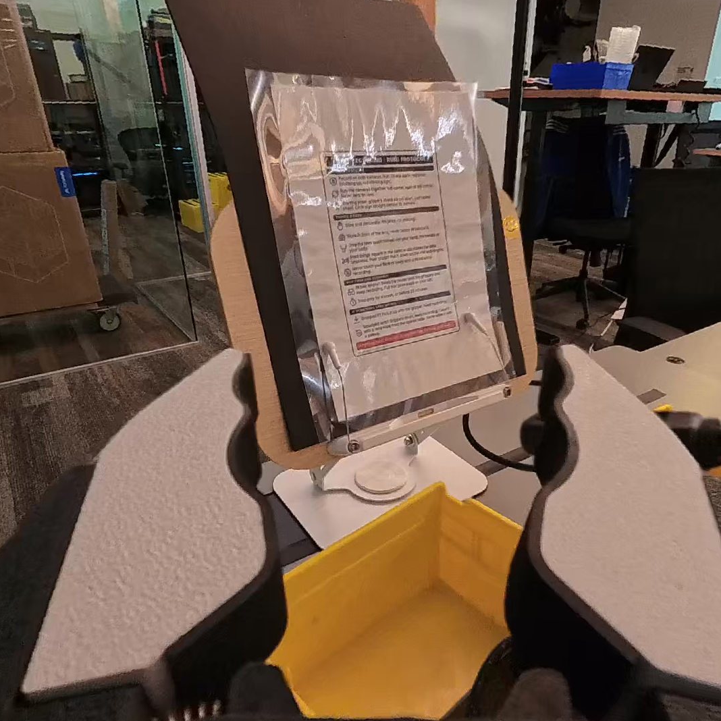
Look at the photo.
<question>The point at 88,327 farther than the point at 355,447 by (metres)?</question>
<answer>2.76 meters</answer>
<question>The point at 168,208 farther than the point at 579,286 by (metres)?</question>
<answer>1.12 meters</answer>
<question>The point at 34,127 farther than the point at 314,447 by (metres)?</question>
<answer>2.16 meters</answer>
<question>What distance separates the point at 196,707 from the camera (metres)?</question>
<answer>0.07 meters</answer>
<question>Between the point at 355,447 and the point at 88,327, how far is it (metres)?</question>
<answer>3.16 meters</answer>
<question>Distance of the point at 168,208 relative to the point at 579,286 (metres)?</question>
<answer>3.08 meters</answer>
